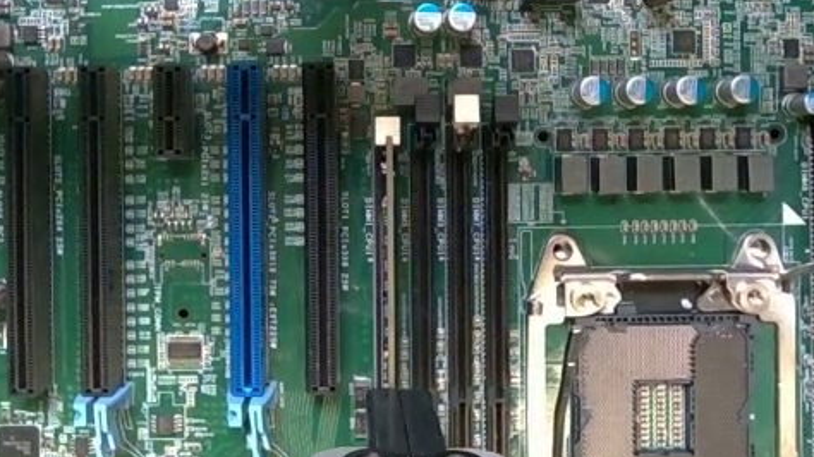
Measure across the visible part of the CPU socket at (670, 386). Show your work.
Actual size ≈ 7.8 cm
Opposite edges: (525, 388), (796, 386)
Apparent size = √((796 - 525)² + (388 - 386)²) = 271 px
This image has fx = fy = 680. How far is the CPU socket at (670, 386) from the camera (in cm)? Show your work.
Depth = focal length · actual size / apparent size = 680 · 7.8 / 271 = 19.6 cm
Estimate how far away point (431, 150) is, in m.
0.18
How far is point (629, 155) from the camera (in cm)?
18.8
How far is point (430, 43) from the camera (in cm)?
19.2
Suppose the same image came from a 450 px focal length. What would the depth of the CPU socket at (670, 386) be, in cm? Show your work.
Depth = focal length · actual size / apparent size = 450 · 7.8 / 271 = 13.0 cm
